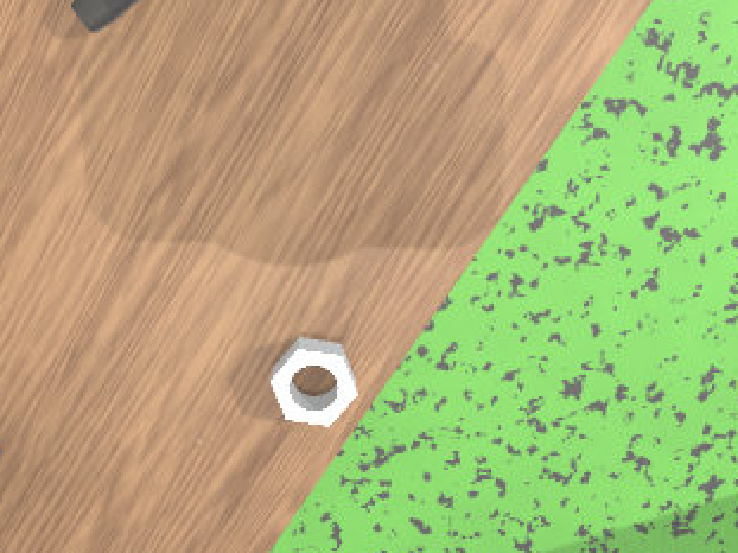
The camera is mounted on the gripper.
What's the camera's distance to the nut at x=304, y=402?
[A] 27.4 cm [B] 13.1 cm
A
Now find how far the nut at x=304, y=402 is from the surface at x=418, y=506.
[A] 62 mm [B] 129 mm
A
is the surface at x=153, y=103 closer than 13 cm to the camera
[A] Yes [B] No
B
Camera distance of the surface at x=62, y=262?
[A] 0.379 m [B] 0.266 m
B
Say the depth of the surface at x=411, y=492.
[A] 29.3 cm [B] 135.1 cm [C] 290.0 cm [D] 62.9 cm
A
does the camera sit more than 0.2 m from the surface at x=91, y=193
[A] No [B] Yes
B
